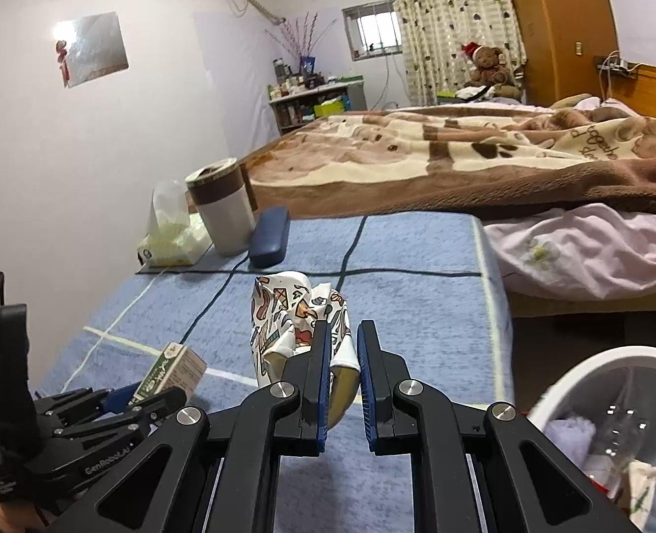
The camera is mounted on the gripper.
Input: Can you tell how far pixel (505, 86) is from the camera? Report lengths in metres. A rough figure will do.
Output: About 1.72m.
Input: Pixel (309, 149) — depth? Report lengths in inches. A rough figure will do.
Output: About 42in.
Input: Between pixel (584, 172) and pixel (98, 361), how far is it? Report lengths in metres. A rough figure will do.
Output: About 0.84m.
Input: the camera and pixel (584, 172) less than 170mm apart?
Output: No.
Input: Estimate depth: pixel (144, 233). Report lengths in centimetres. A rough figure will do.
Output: About 133cm.
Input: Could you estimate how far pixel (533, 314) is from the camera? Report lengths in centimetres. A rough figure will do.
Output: About 47cm.
